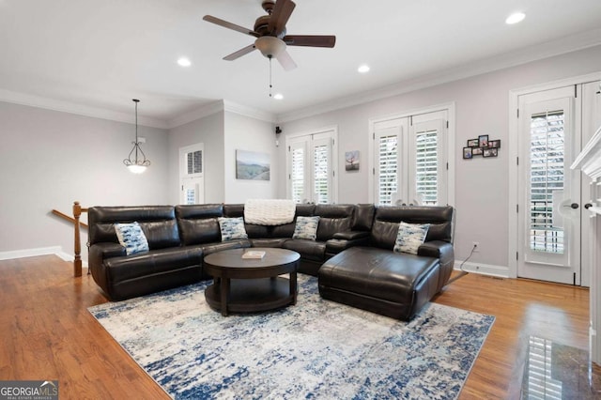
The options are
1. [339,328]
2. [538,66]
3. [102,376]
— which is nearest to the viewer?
[102,376]

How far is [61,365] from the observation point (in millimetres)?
1809

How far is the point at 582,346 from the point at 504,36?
10.6ft

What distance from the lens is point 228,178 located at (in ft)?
18.2

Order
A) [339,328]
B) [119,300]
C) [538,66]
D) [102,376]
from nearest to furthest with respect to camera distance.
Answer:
[102,376] < [339,328] < [119,300] < [538,66]

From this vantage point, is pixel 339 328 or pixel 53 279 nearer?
pixel 339 328

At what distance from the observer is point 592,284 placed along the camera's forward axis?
1.80m

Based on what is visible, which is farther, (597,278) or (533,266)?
(533,266)

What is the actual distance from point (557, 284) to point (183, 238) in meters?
4.86

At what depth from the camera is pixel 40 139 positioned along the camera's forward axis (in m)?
5.21

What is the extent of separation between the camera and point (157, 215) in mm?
3836

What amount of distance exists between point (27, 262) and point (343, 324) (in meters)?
5.33

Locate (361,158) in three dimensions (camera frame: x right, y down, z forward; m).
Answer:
(1.13, -0.78, 5.16)

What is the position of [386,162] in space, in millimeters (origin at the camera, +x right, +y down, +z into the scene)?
(1495, -645, 4832)

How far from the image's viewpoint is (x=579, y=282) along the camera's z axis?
10.8ft

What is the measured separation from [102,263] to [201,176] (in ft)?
11.1

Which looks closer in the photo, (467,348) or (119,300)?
(467,348)

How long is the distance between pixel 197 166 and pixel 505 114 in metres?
5.63

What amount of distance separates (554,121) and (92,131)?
7884 mm

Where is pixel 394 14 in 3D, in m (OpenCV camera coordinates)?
(0.97, -1.90, 2.84)

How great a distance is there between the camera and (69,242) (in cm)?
553

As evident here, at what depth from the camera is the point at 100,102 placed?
18.0 ft

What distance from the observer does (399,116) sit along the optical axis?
4.67m
